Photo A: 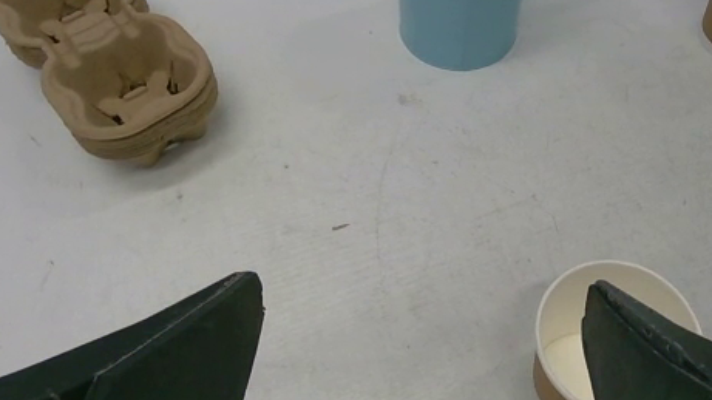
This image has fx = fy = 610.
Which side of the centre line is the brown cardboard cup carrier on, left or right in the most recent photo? Left.
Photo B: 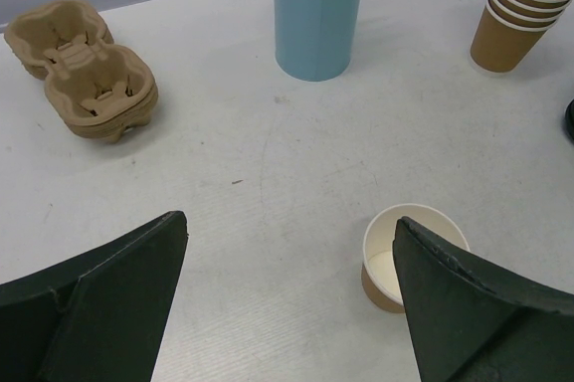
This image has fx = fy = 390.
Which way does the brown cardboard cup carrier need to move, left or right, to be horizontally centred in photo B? Right.
